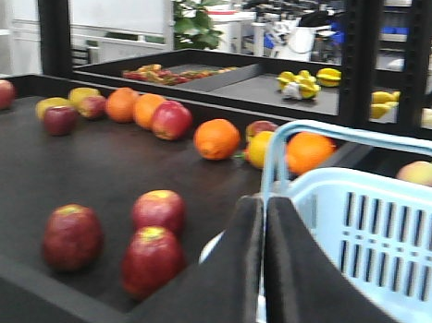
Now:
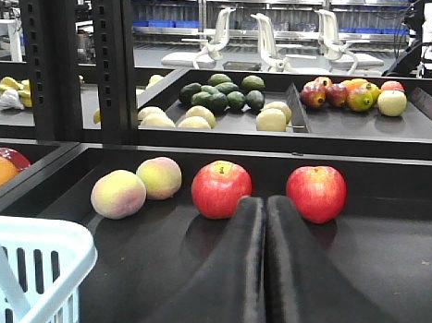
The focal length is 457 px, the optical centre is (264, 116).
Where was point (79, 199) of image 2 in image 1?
hidden
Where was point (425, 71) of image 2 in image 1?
out of view
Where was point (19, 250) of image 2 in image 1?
[404, 207]
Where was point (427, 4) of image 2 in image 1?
out of view
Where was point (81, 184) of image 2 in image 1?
[379, 168]
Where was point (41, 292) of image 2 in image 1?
[416, 244]
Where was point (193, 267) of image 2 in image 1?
out of view
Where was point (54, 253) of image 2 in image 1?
out of view
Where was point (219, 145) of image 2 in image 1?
out of view
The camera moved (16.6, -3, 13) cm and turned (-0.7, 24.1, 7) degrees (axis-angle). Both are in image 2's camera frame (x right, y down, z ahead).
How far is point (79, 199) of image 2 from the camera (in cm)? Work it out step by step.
In image 1: hidden, so can't triangulate
Estimated depth ≈ 77.5 cm
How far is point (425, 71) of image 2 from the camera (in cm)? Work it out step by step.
In image 1: out of view, so can't triangulate
Estimated depth ≈ 221.7 cm
